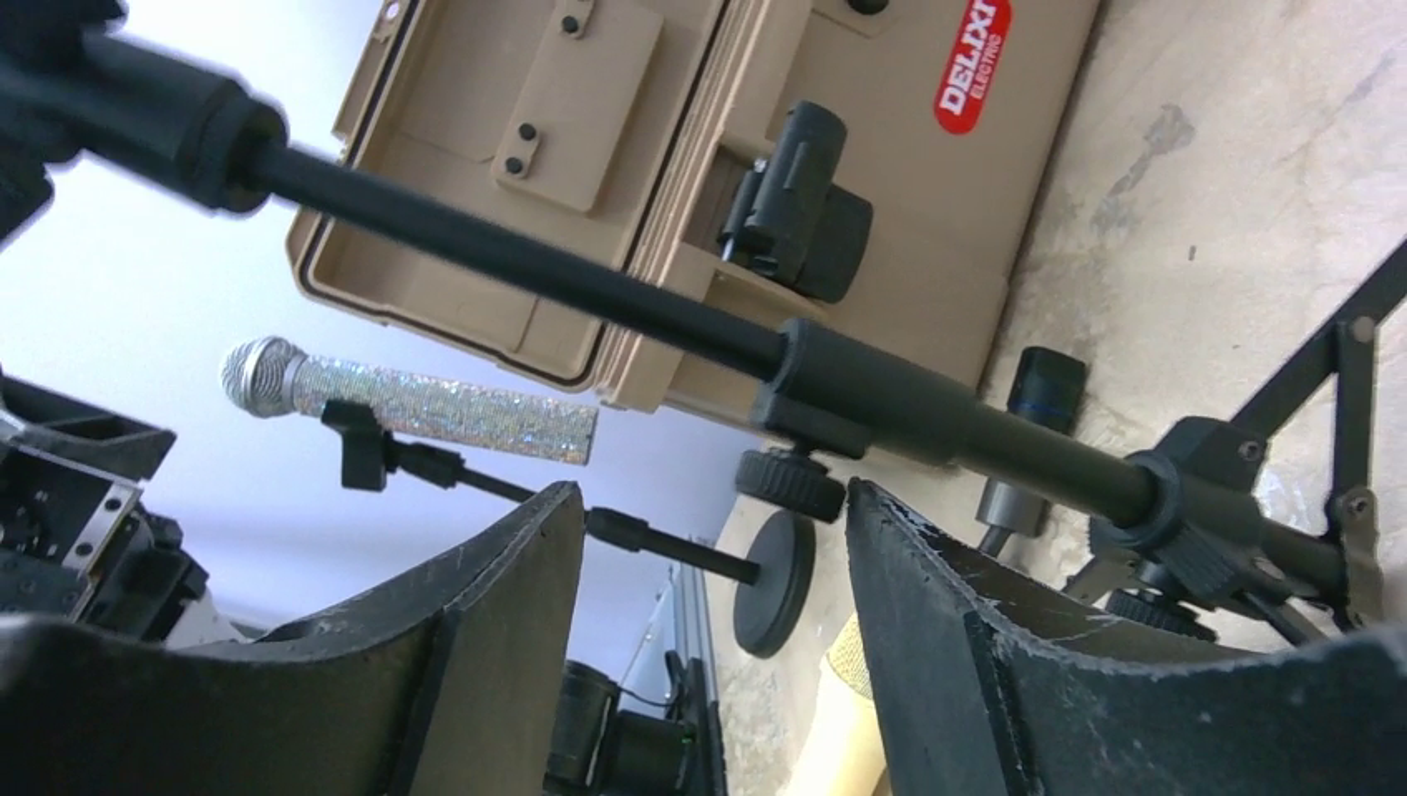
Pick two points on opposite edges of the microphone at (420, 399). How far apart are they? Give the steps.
Actual size ≈ 22.3 cm
Endpoints: (223, 370), (594, 425)
Size in pixels = sqrt((594 - 223)^2 + (425 - 370)^2) = 375 px
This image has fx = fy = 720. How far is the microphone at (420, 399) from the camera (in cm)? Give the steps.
Depth = focal length * actual size / size in pixels = 720 * 22.3 / 375 = 42.8 cm
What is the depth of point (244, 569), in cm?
77.1
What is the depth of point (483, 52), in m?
0.56
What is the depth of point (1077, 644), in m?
0.07
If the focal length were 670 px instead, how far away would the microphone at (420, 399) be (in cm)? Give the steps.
Depth = focal length * actual size / size in pixels = 670 * 22.3 / 375 = 39.8 cm
